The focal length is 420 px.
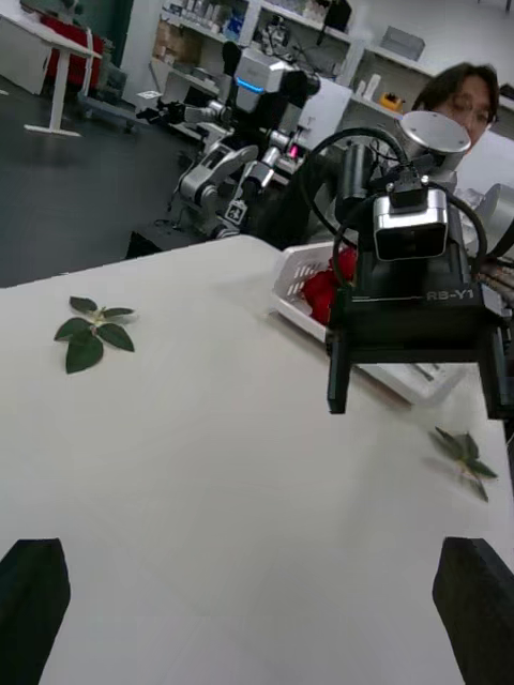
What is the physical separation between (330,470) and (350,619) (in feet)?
0.552

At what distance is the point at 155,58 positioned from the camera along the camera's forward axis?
600.7 centimetres

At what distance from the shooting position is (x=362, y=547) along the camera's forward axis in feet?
1.401

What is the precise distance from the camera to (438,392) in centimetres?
65.9

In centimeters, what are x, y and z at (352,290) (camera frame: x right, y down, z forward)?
(7.3, -3.9, 31.5)

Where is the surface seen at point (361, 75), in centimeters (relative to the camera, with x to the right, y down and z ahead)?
(131.9, -331.2, 514.1)

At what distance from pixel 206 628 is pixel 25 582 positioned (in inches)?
10.98

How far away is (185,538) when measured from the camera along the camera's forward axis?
1.187ft

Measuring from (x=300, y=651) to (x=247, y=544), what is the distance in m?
0.091

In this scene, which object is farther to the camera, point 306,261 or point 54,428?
point 306,261

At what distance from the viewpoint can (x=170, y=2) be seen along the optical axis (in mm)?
5616

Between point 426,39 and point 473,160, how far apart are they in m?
3.365

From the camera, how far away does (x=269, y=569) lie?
0.368m

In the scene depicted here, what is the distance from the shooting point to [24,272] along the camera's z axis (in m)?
2.039

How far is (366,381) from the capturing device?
0.723 m

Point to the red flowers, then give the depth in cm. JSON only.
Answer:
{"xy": [321, 289], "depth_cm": 80.8}

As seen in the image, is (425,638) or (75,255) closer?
(425,638)

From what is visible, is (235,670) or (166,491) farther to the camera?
(166,491)
